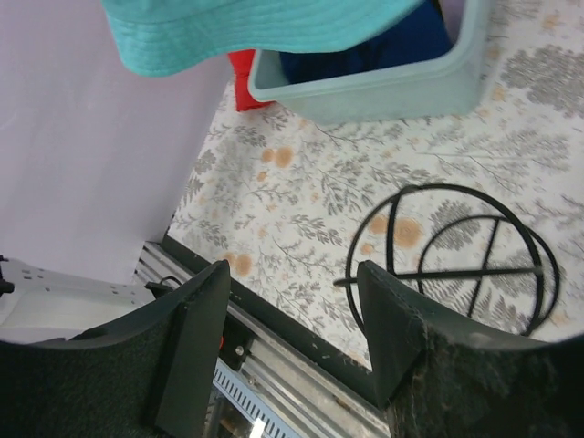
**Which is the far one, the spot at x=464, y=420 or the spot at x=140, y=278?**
Comparing the spot at x=140, y=278 and the spot at x=464, y=420, the more distant object is the spot at x=140, y=278.

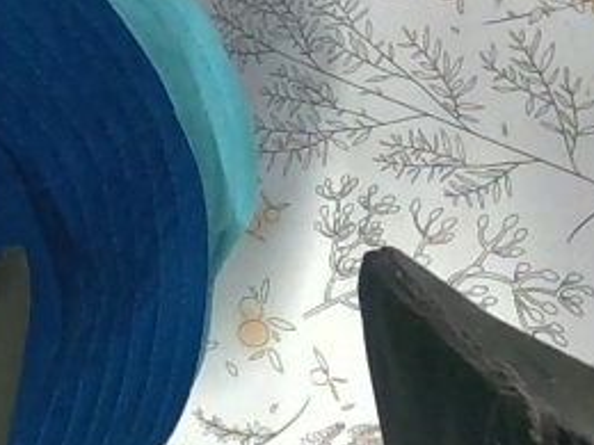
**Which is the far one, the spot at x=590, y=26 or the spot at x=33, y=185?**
Comparing the spot at x=33, y=185 and the spot at x=590, y=26, the more distant object is the spot at x=590, y=26.

